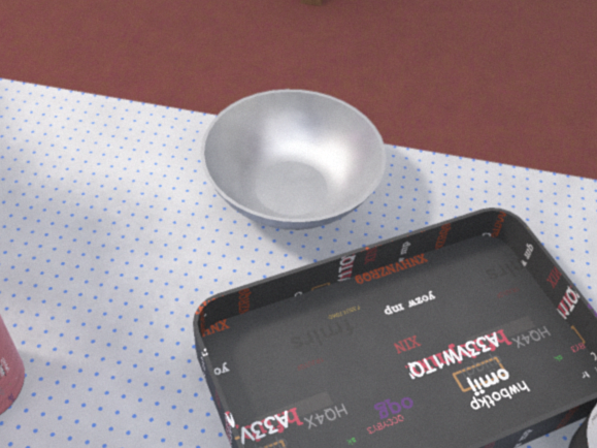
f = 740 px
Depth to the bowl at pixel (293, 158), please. 67.0 centimetres
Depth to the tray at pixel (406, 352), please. 55.1 centimetres
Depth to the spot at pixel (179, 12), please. 200.7 centimetres
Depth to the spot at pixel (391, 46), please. 195.5 centimetres
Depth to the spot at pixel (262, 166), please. 66.2 centimetres
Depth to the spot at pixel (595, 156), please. 172.9 centimetres
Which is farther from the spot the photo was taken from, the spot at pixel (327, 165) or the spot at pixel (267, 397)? the spot at pixel (327, 165)
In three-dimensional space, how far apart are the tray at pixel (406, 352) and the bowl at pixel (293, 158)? 21.2 centimetres
